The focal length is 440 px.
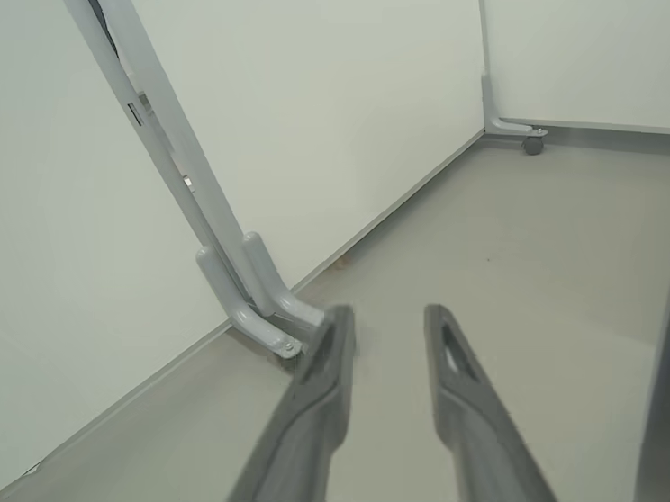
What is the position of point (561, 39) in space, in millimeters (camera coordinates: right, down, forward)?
(529, -498, 980)

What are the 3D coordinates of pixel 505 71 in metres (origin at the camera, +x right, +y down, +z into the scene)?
(0.450, -0.475, 1.125)

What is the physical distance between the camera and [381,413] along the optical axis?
62.8 cm

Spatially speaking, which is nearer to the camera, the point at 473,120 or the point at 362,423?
the point at 362,423

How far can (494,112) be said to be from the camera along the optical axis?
1.204 m

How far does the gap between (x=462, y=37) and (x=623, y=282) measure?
2.350 feet

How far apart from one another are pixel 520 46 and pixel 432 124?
28.9 centimetres

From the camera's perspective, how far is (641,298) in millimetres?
675

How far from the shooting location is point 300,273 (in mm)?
976

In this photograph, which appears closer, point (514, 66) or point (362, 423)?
point (362, 423)

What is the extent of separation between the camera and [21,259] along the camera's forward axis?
69.4cm

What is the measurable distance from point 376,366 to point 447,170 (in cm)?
67.4

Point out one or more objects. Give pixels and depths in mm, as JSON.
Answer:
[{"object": "slanted grey stand leg", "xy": [229, 283], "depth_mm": 873}, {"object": "small caster", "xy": [534, 144], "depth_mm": 1125}]

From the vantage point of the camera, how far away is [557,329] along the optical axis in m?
0.674

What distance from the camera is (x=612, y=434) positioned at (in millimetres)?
520

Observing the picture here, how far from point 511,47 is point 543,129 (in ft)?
0.741

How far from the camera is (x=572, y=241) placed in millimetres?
830
